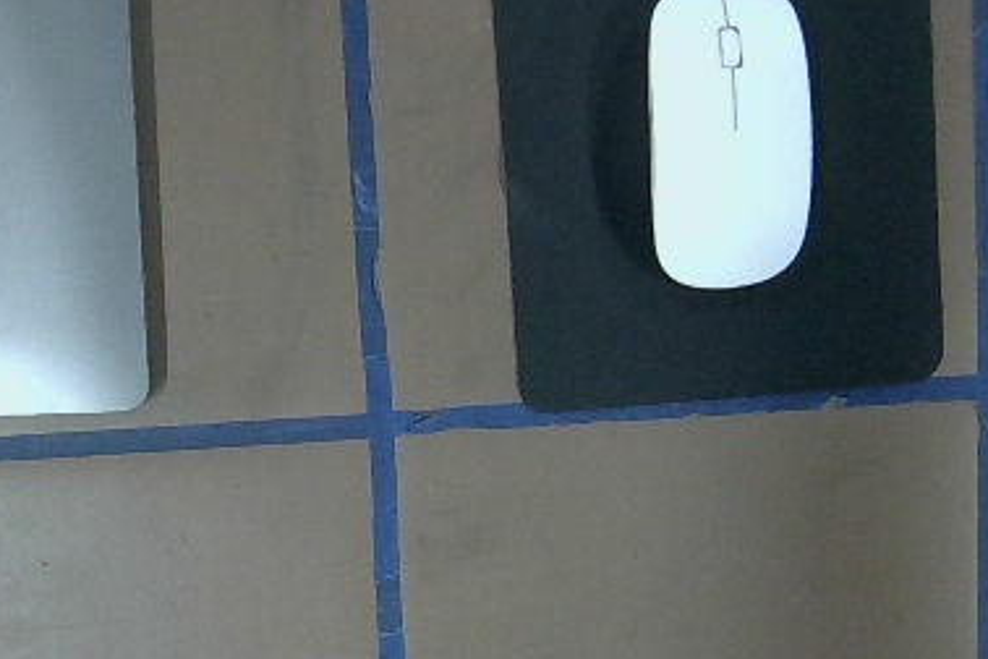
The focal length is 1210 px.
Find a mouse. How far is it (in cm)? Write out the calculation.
Position in the image: (730, 105)
Edge pixels: (652, 134), (811, 134)
Size in the image = 811 - 652 = 159 px
Actual size ≈ 5.9 cm
Depth = focal length · actual size / size in the image = 1210 · 5.9 / 159 = 44.9 cm
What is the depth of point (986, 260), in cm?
47.0
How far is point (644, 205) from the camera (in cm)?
47.0
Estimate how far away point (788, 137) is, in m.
0.443
